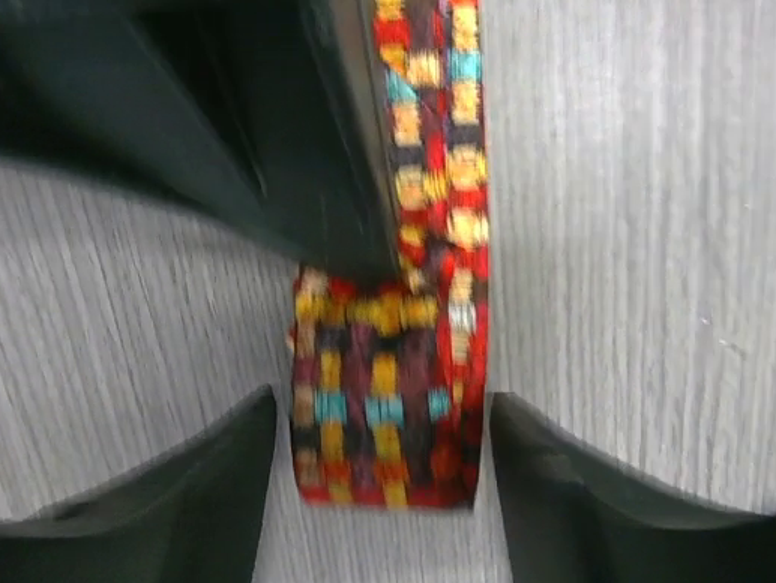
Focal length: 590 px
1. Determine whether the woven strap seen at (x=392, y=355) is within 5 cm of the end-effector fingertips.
Yes
